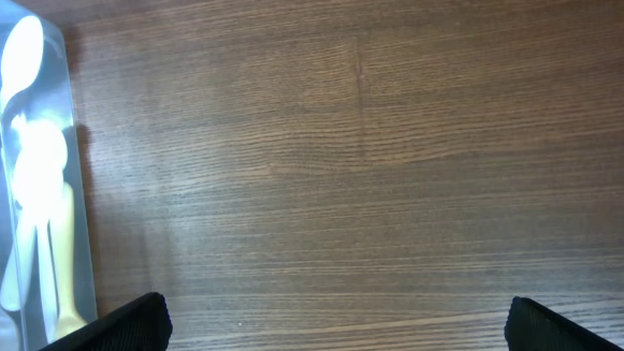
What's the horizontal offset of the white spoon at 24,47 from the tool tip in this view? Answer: Left: 24.8 centimetres
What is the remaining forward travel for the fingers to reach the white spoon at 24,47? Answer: 21.9 centimetres
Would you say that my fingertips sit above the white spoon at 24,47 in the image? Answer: No
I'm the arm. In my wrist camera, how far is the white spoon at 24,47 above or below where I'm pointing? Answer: Up: 5.6 centimetres
